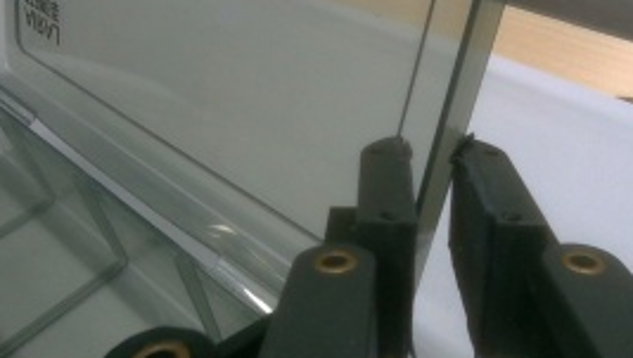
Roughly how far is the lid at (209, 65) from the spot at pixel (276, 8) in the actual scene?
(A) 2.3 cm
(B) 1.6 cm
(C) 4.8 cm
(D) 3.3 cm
(D)
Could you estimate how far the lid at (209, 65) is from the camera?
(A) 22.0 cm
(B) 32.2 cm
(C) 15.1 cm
(C)
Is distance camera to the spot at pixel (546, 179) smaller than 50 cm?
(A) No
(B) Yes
(B)
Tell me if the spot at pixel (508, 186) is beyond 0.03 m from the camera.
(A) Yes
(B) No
(A)
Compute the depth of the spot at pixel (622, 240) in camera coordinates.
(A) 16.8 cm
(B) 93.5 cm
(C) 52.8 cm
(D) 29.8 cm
(A)
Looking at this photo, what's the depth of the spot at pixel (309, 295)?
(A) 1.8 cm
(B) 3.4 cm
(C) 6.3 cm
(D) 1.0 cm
(C)
